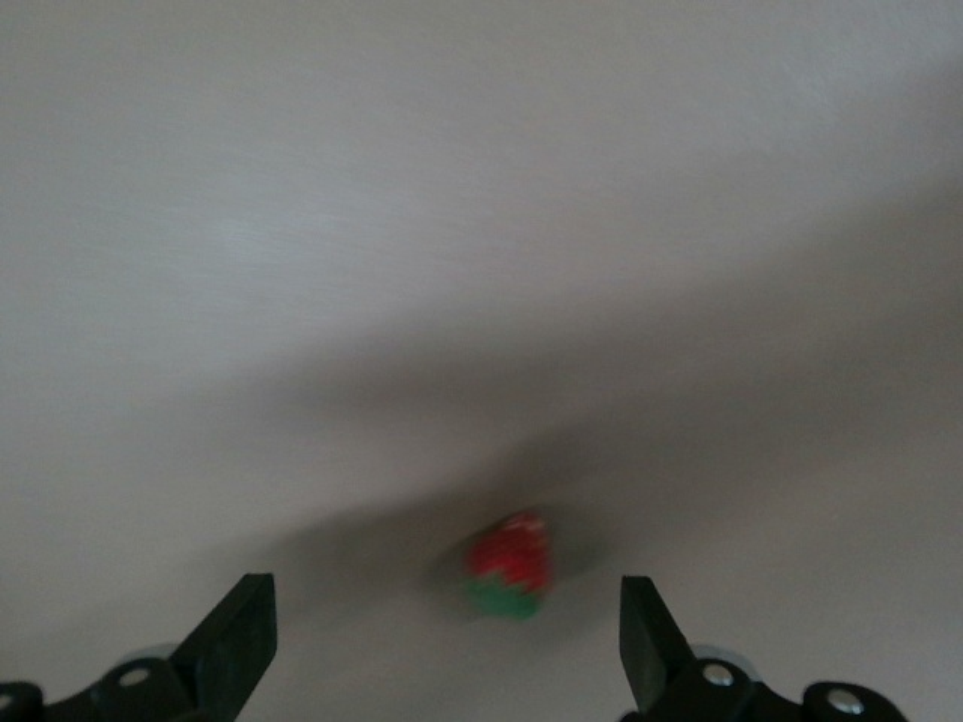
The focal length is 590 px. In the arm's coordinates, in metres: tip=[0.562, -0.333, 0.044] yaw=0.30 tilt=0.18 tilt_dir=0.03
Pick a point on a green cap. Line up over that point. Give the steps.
Green cap: at (510, 566)
Spot straight below the gripper: (434, 520)
Offset right in the image ≈ 0.025 m
Offset up in the image ≈ -0.012 m
Image right, in the arm's axes = (cos(yaw), sin(yaw)) = (cos(0.30), sin(0.30)) = (0.955, 0.296)
Image up, in the arm's axes = (-sin(yaw), cos(yaw)) = (-0.296, 0.955)
Move = offset right * image right + offset up * image up = 0.025 * (0.955, 0.296) + (-0.012) * (-0.296, 0.955) = (0.027, -0.004) m
Target = tip + move = (0.562, -0.333) + (0.027, -0.004) = (0.589, -0.337) m
Distance to move = sqrt(0.027^2 + (-0.004)^2) = 0.027 m
Lined up before moving (within 0.02 m)? 0.027 >= 0.02, so no
